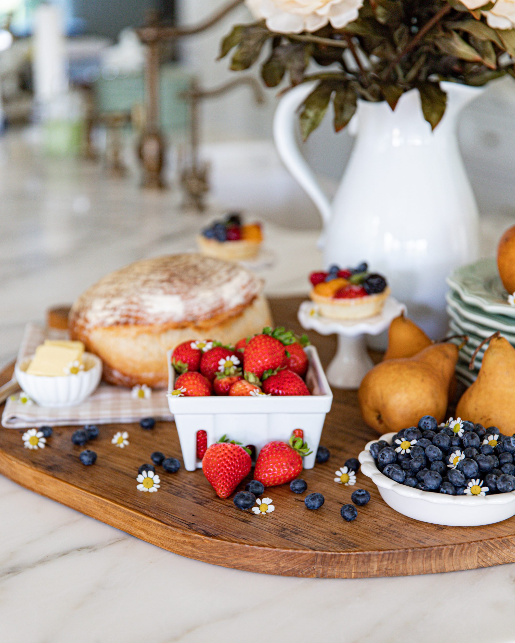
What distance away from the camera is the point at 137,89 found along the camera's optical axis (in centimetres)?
434

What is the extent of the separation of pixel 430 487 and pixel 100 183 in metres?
2.10

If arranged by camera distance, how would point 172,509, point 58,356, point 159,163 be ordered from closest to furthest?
point 172,509, point 58,356, point 159,163

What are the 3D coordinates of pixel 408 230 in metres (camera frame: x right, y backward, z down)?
(0.20, -0.92, -0.12)

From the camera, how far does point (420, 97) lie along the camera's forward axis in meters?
0.82

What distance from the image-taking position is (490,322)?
78 cm

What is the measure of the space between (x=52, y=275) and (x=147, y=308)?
0.73 metres

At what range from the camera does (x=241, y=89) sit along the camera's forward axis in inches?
176

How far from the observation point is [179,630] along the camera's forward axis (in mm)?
510

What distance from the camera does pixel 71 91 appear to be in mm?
3420

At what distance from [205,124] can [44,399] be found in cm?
449

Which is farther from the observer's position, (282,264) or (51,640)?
(282,264)

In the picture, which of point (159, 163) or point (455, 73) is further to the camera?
point (159, 163)

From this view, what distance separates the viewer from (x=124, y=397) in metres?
0.86

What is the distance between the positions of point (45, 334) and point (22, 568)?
0.50 metres

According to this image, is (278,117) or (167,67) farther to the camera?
(167,67)

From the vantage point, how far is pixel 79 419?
79 cm

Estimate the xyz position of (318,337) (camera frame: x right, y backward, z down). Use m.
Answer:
(0.09, -1.07, 0.02)

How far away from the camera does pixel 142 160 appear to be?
7.78 ft

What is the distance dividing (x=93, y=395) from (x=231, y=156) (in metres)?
3.35

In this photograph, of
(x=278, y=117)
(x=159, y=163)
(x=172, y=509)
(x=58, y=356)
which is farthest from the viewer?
(x=159, y=163)

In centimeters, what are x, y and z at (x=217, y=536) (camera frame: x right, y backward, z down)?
(-3, -59, 18)

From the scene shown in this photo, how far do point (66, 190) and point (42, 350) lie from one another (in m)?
1.63
